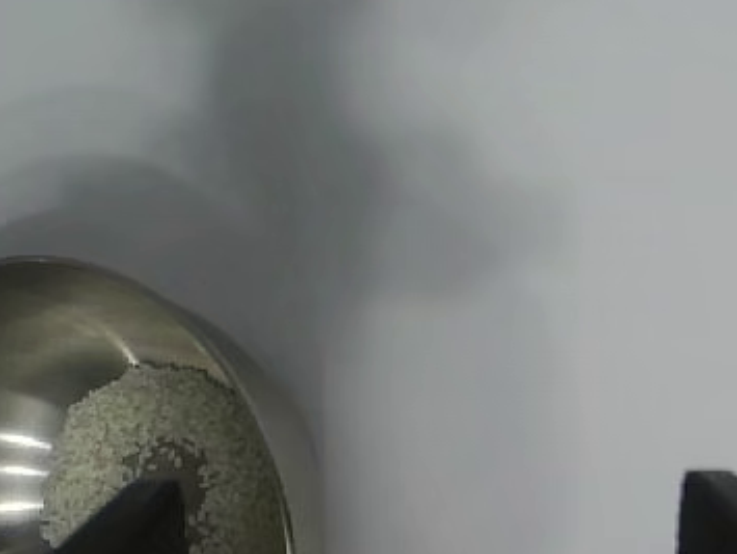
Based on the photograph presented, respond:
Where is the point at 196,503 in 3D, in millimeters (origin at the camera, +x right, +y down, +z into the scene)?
(-73, 97, 459)

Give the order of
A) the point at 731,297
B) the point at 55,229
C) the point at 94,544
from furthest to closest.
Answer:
the point at 55,229 → the point at 731,297 → the point at 94,544

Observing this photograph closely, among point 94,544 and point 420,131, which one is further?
point 420,131

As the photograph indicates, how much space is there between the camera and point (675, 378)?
39.9 centimetres

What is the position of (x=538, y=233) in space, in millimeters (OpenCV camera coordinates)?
(68, -17, 423)

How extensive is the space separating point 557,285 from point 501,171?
52 millimetres

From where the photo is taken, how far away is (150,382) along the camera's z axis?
1.524 ft

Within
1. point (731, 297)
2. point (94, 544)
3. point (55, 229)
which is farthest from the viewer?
point (55, 229)

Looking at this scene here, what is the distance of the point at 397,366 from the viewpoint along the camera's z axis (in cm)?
43.7

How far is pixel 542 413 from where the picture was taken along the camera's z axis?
414 mm

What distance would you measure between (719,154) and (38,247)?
30.5 centimetres

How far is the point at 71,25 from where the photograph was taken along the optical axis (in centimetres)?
51.0

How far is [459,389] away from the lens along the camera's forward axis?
1.400 ft

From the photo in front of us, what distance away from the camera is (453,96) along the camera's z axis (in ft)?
1.449

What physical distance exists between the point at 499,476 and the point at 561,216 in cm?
10.6

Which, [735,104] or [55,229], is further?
[55,229]

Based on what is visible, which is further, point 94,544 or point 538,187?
point 538,187

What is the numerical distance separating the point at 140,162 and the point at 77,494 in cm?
15.0

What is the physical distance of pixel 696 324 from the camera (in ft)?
1.307

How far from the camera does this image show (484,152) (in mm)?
434

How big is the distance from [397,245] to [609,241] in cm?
8.7

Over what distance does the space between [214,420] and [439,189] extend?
136 mm

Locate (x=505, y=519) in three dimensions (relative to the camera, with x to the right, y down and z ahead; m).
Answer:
(0.054, 0.095, 0.415)
